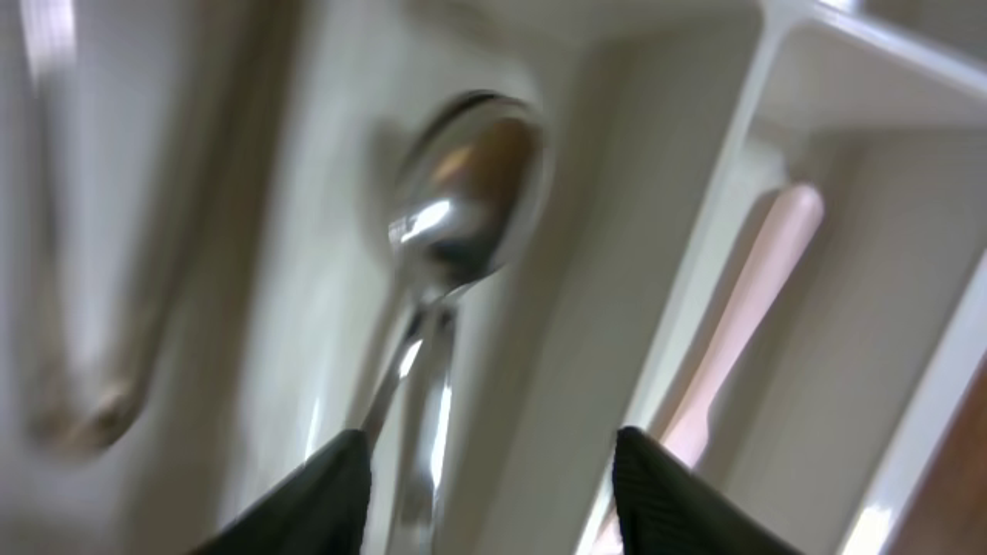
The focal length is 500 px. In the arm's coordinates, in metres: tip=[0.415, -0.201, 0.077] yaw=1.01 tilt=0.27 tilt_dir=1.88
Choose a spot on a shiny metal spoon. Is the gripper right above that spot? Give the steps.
Shiny metal spoon: pixel (474, 171)
Going straight down, the gripper lands at: (451, 322)
Error right in the picture ≈ 0.006 m
Error up in the picture ≈ 0.050 m
Picture right, in the arm's axes = (cos(yaw), sin(yaw)) = (cos(1.01), sin(1.01)) = (0.532, 0.847)
Picture up, in the arm's axes = (-sin(yaw), cos(yaw)) = (-0.847, 0.532)
Move = error right × picture right + error up × picture up = 0.006 × (0.532, 0.847) + 0.050 × (-0.847, 0.532) = (-0.039, 0.032) m
New position = tip + move = (0.415, -0.201) + (-0.039, 0.032) = (0.376, -0.169) m
Length of the move = √((-0.039)² + 0.032²) = 0.050 m
Lined up (within 0.02 m)? 0.050 ≥ 0.02, so no
